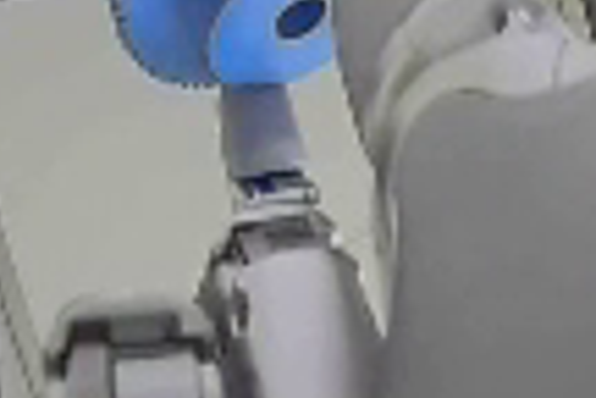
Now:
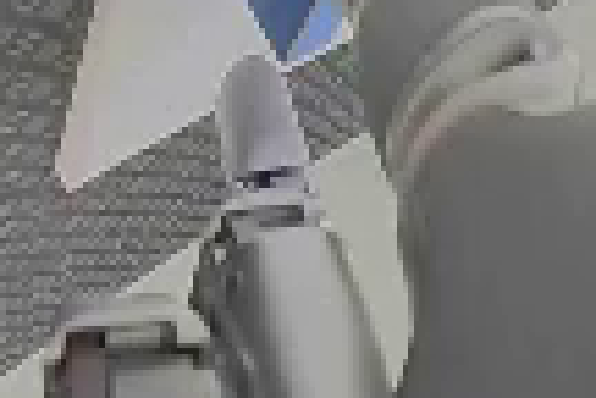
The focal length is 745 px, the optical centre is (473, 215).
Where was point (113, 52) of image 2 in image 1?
out of view
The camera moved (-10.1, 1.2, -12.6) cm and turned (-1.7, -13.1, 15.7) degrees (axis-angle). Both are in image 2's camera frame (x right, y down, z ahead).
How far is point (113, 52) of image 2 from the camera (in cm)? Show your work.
Match in image 1: out of view, so can't triangulate
Estimated depth: about 14.1 cm
